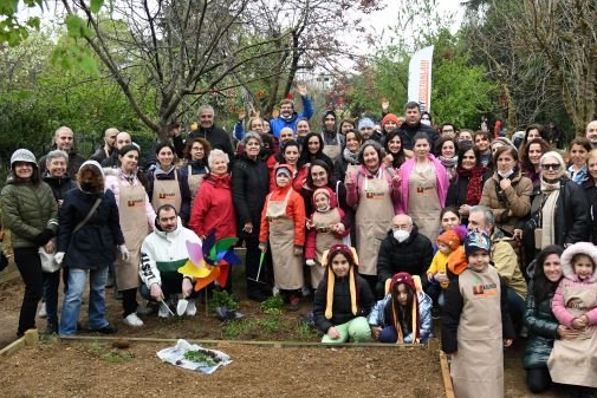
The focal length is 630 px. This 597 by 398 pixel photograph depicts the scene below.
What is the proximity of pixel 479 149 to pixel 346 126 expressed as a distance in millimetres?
2149

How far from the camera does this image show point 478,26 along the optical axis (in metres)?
20.2

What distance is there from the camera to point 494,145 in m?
6.70

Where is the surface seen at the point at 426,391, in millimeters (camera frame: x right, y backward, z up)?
(938, -4635, -1411)

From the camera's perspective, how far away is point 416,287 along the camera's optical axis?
5610 millimetres

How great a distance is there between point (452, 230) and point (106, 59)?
16.2 feet

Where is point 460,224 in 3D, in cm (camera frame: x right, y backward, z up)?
(160, -614, -26)

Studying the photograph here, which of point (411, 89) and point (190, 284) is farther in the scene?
point (411, 89)

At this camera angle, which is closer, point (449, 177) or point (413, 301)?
point (413, 301)

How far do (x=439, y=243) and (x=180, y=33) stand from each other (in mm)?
4685

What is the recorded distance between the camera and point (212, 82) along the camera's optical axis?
915cm

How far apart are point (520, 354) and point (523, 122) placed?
16878 millimetres

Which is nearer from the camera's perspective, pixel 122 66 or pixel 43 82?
pixel 122 66

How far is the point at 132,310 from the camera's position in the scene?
687 cm

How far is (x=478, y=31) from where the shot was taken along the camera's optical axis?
19.6 metres

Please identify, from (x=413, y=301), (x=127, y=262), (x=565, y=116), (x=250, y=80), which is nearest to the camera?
(x=413, y=301)

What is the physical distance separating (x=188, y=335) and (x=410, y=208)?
2665 mm

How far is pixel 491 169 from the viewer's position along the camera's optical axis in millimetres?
6649

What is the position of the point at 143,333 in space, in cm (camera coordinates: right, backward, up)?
(-153, -650, -133)

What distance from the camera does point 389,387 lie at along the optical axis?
473 cm

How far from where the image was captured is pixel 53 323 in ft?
21.4

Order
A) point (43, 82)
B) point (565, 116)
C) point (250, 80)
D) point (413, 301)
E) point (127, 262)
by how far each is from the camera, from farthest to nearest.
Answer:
point (565, 116)
point (43, 82)
point (250, 80)
point (127, 262)
point (413, 301)

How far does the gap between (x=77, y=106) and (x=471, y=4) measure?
17.8 meters
